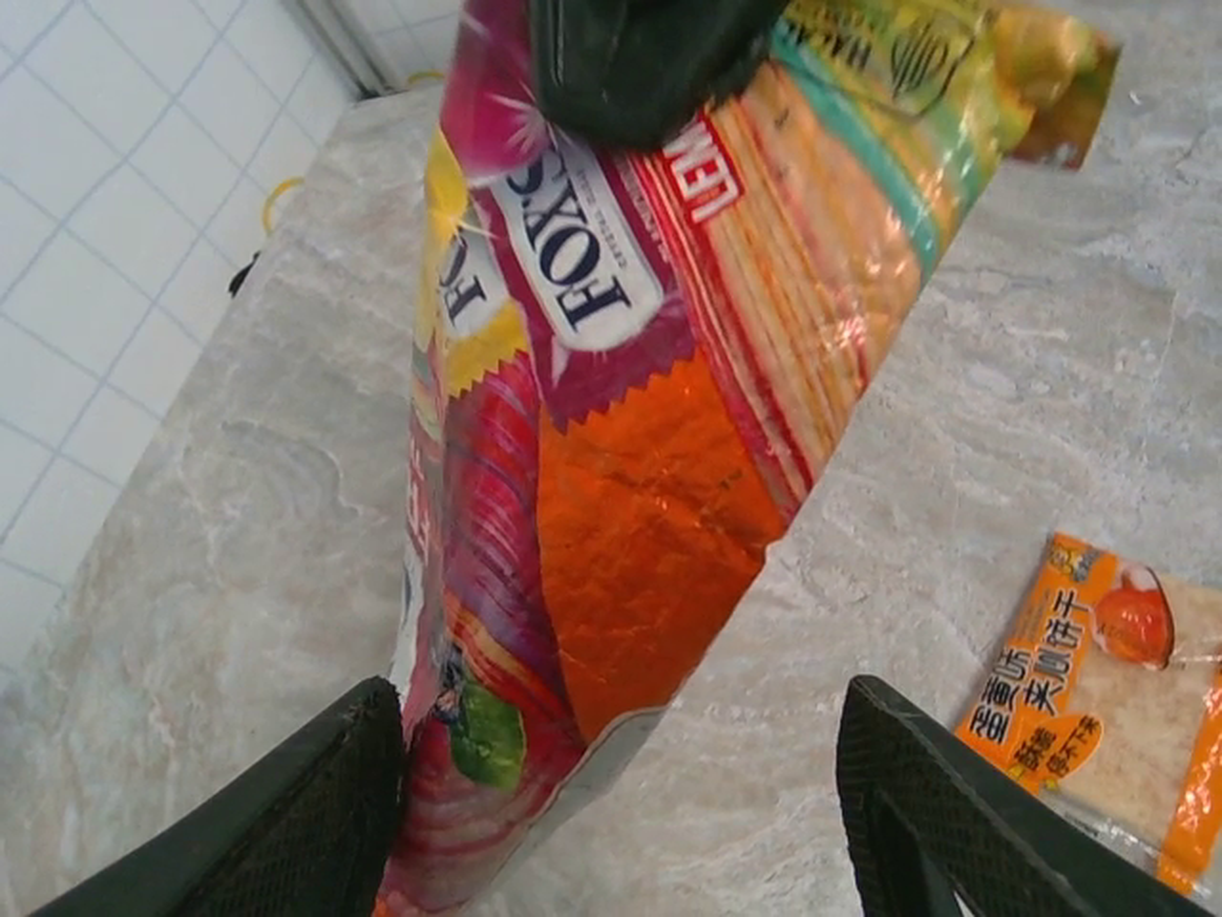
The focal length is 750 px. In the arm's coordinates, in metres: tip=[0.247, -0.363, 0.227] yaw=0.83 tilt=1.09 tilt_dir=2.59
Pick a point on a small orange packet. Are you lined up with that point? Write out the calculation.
Small orange packet: pixel (1096, 669)
Going straight down, the gripper lands at: (619, 719)
Error right in the picture ≈ 0.100 m
Error up in the picture ≈ 0.054 m
Picture right, in the arm's axes = (cos(yaw), sin(yaw)) = (cos(0.83), sin(0.83)) = (0.675, 0.738)
Picture up, in the arm's axes = (-sin(yaw), cos(yaw)) = (-0.738, 0.675)
Move = error right · picture right + error up · picture up = 0.100 · (0.675, 0.738) + 0.054 · (-0.738, 0.675) = (0.028, 0.110) m
Goal = tip + move = (0.247, -0.363) + (0.028, 0.110) = (0.275, -0.253) m
Distance to move = √(0.028² + 0.110²) = 0.114 m
Lined up (within 0.02 m)? 0.114 ≥ 0.02, so no
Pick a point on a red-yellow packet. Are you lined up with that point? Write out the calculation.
Red-yellow packet: pixel (629, 442)
Going straight down, the gripper lands at: (619, 719)
Error right in the picture ≈ 0.015 m
Error up in the picture ≈ 0.015 m
Picture right, in the arm's axes = (cos(yaw), sin(yaw)) = (cos(0.83), sin(0.83)) = (0.675, 0.738)
Picture up, in the arm's axes = (-sin(yaw), cos(yaw)) = (-0.738, 0.675)
Move = error right · picture right + error up · picture up = 0.015 · (0.675, 0.738) + 0.015 · (-0.738, 0.675) = (-0.001, 0.021) m
Goal = tip + move = (0.247, -0.363) + (-0.001, 0.021) = (0.246, -0.342) m
Distance to move = √((-0.001)² + 0.021²) = 0.021 m
Lined up (within 0.02 m)? 0.021 ≥ 0.02, so no
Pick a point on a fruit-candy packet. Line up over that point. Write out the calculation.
Fruit-candy packet: pixel (650, 478)
Going straight down, the gripper lands at: (619, 719)
Error right in the picture ≈ 0.016 m
Error up in the picture ≈ 0.012 m
Picture right, in the arm's axes = (cos(yaw), sin(yaw)) = (cos(0.83), sin(0.83)) = (0.675, 0.738)
Picture up, in the arm's axes = (-sin(yaw), cos(yaw)) = (-0.738, 0.675)
Move = error right · picture right + error up · picture up = 0.016 · (0.675, 0.738) + 0.012 · (-0.738, 0.675) = (0.002, 0.020) m
Goal = tip + move = (0.247, -0.363) + (0.002, 0.020) = (0.249, -0.343) m
Distance to move = √(0.002² + 0.020²) = 0.02010 m
Lined up before the move (within 0.02 m)? 0.02010 ≥ 0.02, so no
